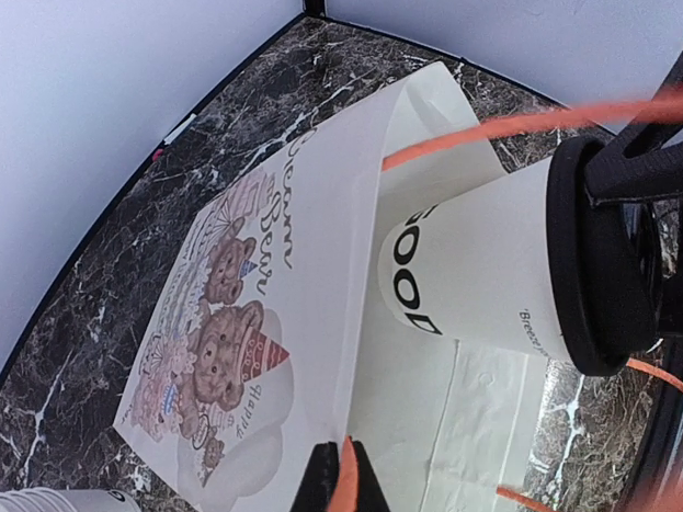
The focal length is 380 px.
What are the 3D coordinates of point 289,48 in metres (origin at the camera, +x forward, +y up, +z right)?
(0.547, 0.338, -0.082)

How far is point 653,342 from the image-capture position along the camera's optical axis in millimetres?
87

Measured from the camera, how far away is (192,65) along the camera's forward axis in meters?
0.47

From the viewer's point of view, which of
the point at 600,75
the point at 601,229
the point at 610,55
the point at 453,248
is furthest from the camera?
the point at 600,75

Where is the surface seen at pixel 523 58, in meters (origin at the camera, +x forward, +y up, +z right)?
(0.521, 0.329, 0.307)

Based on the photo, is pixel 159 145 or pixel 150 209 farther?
pixel 159 145

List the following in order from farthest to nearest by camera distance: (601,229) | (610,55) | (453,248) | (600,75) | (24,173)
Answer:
1. (600,75)
2. (610,55)
3. (24,173)
4. (453,248)
5. (601,229)

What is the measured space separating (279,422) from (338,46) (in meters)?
0.58

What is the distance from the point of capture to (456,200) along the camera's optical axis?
15.0 centimetres

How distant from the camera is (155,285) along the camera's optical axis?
387mm

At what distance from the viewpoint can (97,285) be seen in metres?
0.39

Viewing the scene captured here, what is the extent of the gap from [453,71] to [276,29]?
32.2cm

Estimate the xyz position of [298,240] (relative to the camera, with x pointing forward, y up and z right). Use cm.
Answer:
(14.2, 0.6, -1.6)

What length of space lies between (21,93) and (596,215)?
0.47 metres

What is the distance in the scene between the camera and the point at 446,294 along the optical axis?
14.6 centimetres

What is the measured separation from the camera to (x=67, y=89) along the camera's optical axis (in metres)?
0.32

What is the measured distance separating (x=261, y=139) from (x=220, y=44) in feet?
0.65

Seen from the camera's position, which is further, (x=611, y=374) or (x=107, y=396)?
(x=107, y=396)

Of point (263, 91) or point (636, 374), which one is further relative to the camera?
point (263, 91)

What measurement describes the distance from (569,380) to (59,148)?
0.62 metres

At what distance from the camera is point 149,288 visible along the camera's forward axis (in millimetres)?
385

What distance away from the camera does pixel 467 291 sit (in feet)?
0.44

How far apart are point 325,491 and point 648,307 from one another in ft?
0.32
